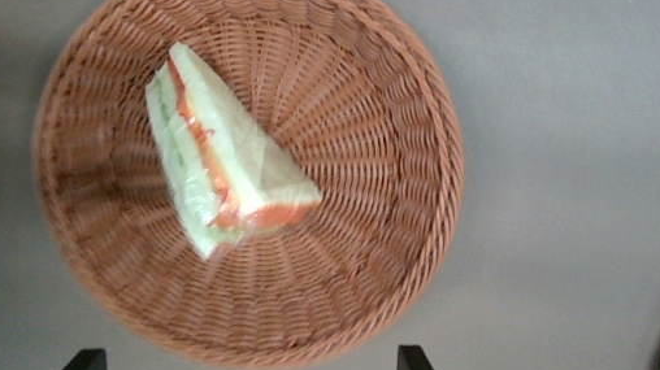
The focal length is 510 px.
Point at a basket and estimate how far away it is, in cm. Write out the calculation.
Location: (398, 85)
Edge pixels: (95, 11), (406, 308)
Span in the image = sqrt((406 - 95)^2 + (308 - 11)^2) = 430 px
True span ≈ 28.7 cm
Distance from the camera = focal length * true span / span in the image = 510 * 28.7 / 430 = 34.0 cm
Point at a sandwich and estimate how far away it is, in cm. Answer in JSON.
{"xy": [243, 161], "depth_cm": 28.8}
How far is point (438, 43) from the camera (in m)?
0.38
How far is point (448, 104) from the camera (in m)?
0.33
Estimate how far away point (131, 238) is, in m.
0.39
